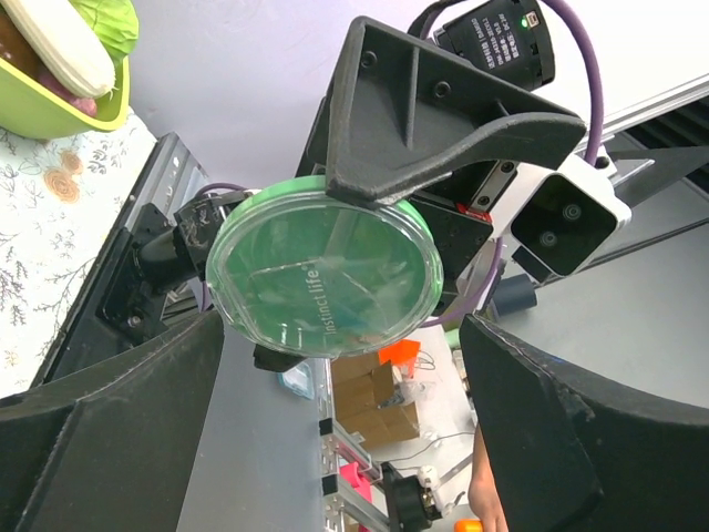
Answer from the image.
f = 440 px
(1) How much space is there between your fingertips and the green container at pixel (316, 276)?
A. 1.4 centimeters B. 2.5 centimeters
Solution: B
